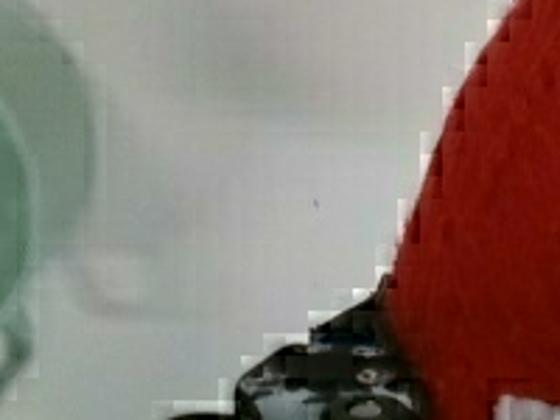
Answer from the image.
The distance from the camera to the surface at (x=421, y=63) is 13.7 inches.
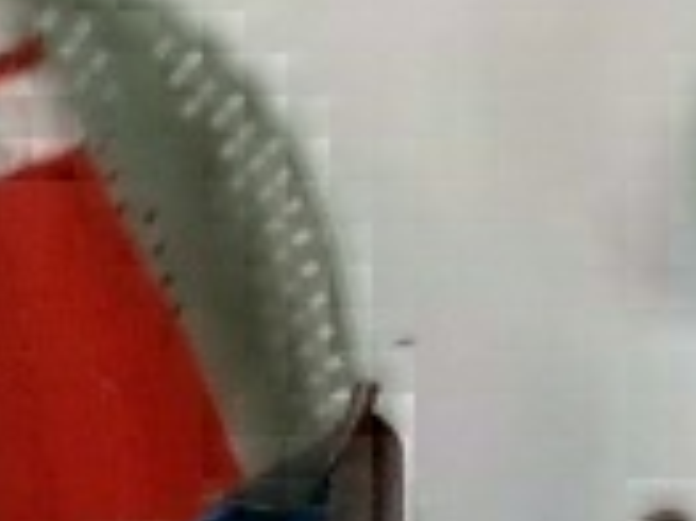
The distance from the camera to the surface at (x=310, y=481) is 5.5 inches.
